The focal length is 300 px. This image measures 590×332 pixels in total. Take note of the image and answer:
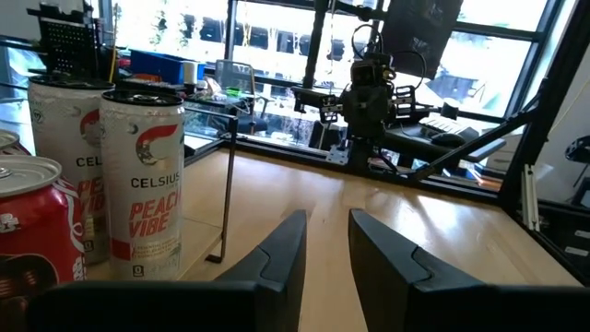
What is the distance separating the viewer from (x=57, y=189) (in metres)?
0.151

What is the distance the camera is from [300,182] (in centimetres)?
65.5

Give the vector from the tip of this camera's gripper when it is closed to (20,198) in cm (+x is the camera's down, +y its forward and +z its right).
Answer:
(-0.5, 2.6, -13.8)

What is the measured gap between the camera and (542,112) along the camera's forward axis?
62.8cm

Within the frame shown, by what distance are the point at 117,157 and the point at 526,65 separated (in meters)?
3.890

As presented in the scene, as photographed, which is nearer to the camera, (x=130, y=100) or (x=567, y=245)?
(x=130, y=100)

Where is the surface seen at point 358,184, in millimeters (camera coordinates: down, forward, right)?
(37, 699, 141)

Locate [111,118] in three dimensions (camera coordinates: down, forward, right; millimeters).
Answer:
(-34, 197, -124)

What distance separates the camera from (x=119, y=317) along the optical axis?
37 millimetres

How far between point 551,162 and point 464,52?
1.398 m

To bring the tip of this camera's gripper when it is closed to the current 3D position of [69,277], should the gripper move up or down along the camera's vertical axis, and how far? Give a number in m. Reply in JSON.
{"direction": "down", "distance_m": 0.038}

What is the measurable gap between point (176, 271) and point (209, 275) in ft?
0.264

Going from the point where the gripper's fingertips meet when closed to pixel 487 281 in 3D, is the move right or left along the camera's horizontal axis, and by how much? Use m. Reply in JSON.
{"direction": "right", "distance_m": 0.255}

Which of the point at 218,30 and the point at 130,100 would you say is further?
the point at 218,30

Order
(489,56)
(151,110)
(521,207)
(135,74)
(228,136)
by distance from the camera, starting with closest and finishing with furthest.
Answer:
1. (151,110)
2. (521,207)
3. (228,136)
4. (135,74)
5. (489,56)

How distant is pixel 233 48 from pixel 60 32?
5.111 feet

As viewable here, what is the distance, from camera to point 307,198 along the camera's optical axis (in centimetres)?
58.2

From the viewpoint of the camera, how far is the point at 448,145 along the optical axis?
960 millimetres

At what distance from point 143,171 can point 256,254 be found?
0.565ft

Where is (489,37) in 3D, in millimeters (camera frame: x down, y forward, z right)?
(-1362, 3052, 1978)

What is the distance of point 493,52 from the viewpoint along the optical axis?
3.078m

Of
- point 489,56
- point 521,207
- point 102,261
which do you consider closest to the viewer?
point 102,261

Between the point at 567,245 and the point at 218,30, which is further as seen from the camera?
the point at 218,30

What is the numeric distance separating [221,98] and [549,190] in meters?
3.220

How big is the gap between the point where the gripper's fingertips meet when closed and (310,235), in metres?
0.355

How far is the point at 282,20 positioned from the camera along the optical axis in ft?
10.237

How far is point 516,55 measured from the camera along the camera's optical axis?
3035 millimetres
